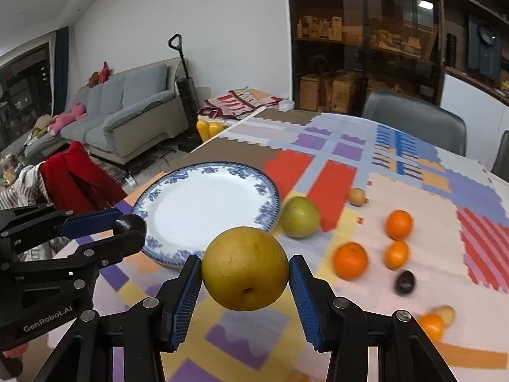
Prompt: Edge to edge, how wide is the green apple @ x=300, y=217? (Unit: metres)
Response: 0.048 metres

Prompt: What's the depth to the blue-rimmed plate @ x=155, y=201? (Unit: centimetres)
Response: 32.7 centimetres

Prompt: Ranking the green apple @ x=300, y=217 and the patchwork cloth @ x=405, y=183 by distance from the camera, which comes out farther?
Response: The patchwork cloth

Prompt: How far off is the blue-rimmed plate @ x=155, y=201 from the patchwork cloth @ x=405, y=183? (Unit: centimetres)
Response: 43.1 centimetres

